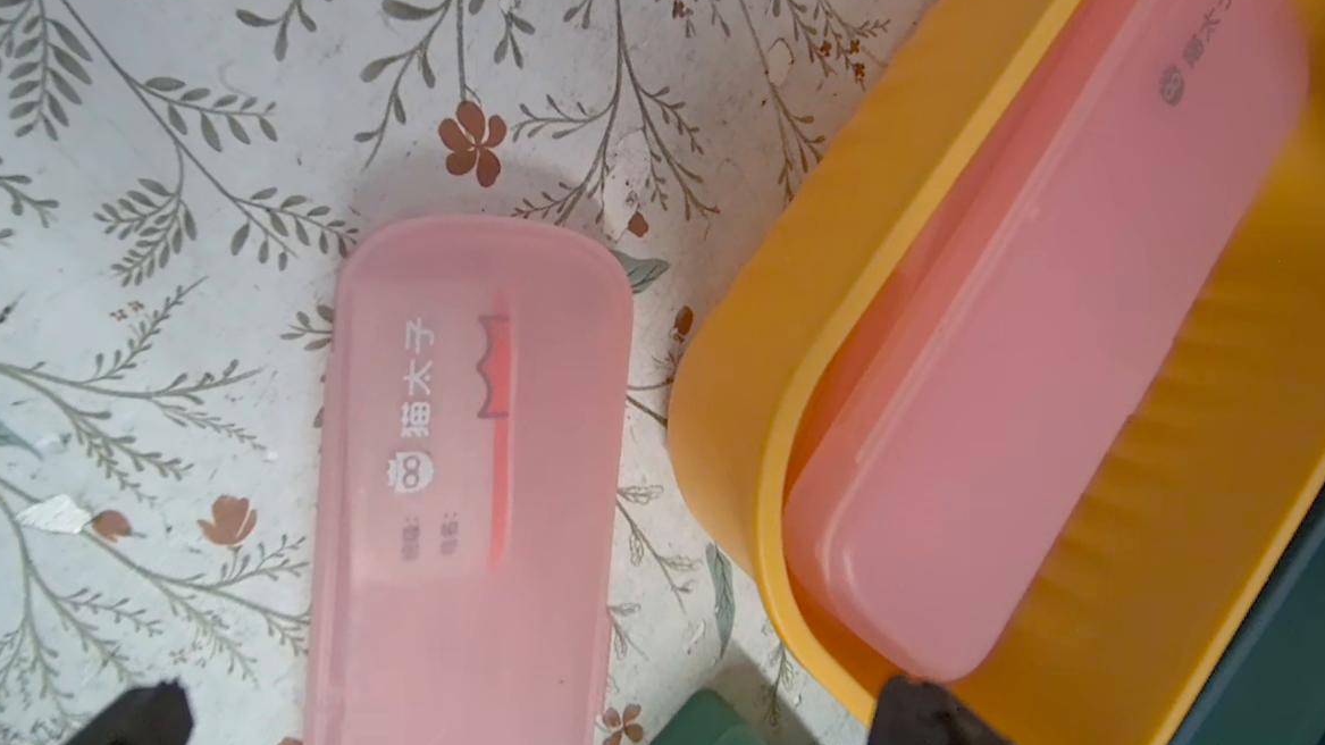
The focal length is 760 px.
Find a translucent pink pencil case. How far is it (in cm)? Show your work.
Location: (459, 564)
Opposite edges: (312, 593), (605, 616)
Span in pixels = √((605 - 312)² + (616 - 593)²) = 294 px
True span ≈ 7.3 cm
Depth = focal length × true span / span in pixels = 760 × 7.3 / 294 = 18.9 cm
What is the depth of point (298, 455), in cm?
18.6
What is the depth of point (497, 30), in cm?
19.0
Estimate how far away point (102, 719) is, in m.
0.09
